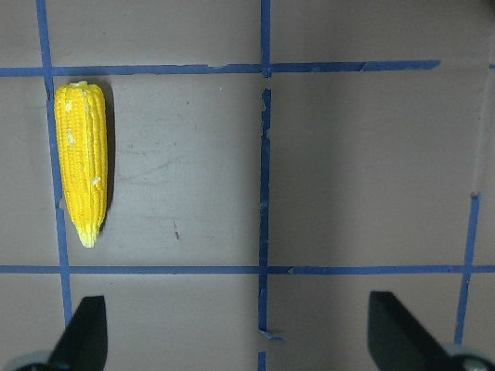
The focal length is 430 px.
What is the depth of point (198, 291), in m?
0.53
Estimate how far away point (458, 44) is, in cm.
45.3
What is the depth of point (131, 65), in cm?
46.9
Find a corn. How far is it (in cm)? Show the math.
Position in the image: (81, 127)
Opposite edges: (78, 83), (88, 247)
Size in pixels = sqrt((88 - 78)^2 + (247 - 83)^2) = 164 px
True size: about 18.3 cm
Depth = focal length * true size / size in pixels = 430 * 18.3 / 164 = 48.0 cm
